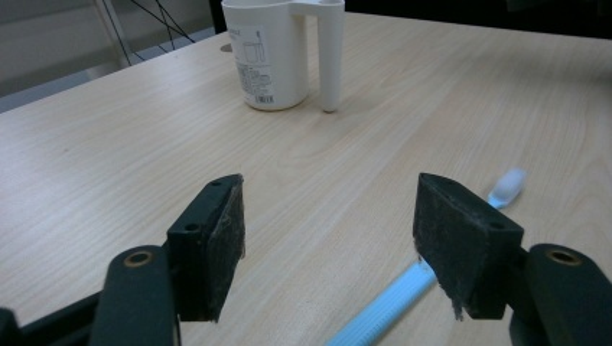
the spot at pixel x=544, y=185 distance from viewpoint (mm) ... 218
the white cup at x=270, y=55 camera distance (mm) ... 279
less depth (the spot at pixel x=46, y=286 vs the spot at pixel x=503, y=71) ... spot at pixel x=46, y=286
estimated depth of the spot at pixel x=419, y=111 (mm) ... 303
